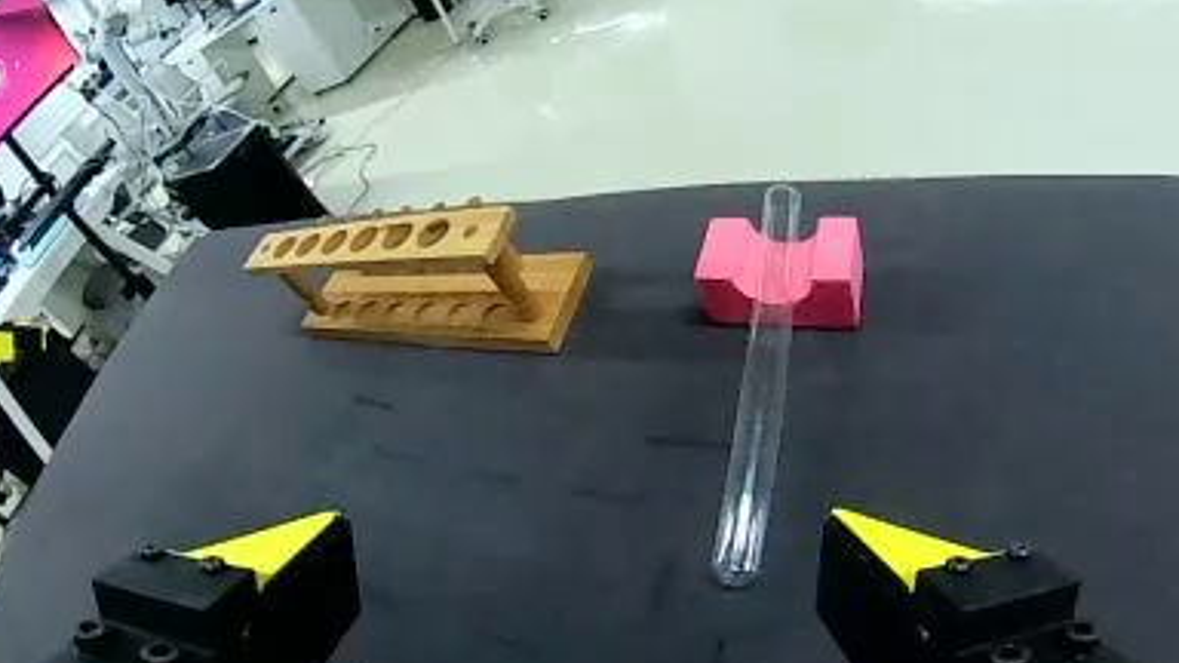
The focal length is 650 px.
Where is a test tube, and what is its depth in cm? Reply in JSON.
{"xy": [772, 329], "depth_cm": 30.8}
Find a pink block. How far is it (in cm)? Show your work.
Pixel: (824, 268)
Edge pixels: (695, 271), (861, 271)
Apparent span = 861 − 695 = 166 px
True span ≈ 8.1 cm
Distance = focal length × true span / apparent span = 650 × 8.1 / 166 = 31.7 cm
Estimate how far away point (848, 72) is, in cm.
186.6
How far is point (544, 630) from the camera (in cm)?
26.0
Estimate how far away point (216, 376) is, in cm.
50.3
